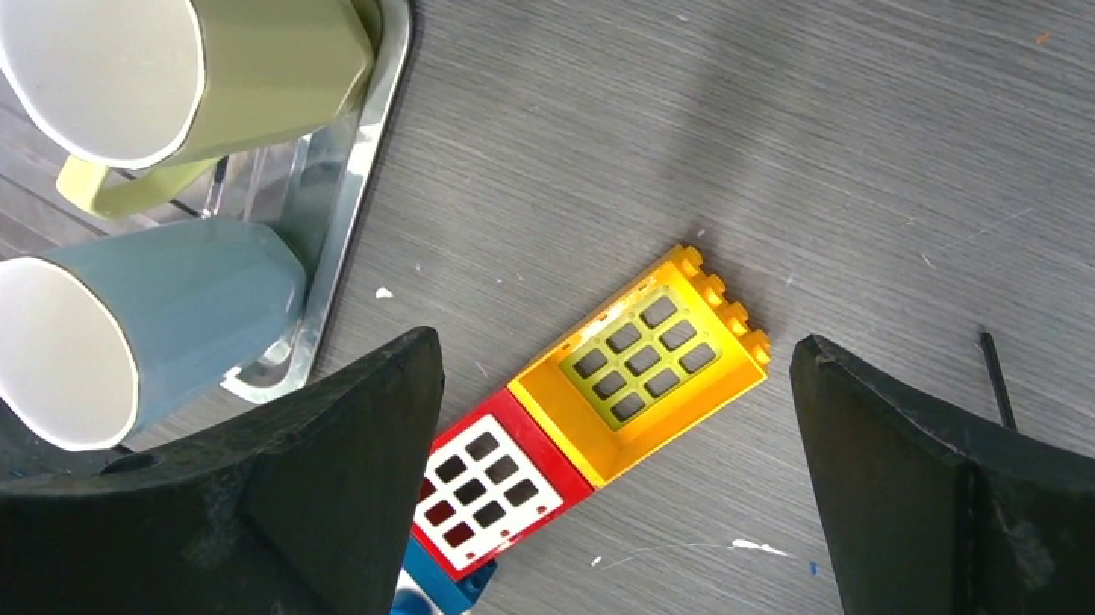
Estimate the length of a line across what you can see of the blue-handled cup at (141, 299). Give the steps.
Real span ~ 7.6 cm
Endpoints: (128, 236), (167, 413)
Span in pixels = sqrt((167 - 128)**2 + (413 - 236)**2) = 181 px
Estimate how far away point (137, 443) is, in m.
0.42
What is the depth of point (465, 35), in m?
0.29
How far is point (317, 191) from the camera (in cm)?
33.3
